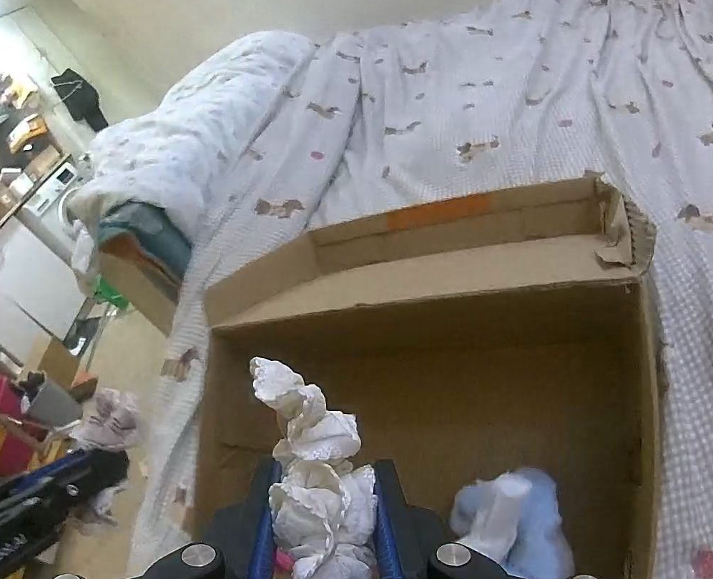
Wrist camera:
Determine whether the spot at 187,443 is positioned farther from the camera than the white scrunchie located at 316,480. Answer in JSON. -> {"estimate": true}
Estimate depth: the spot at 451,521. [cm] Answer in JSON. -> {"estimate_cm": 25.6}
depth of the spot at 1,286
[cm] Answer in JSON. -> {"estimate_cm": 196.9}
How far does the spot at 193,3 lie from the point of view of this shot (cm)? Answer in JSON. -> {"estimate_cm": 140.7}
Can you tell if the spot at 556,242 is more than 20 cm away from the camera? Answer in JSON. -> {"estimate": true}
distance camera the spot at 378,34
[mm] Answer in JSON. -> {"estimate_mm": 1149}
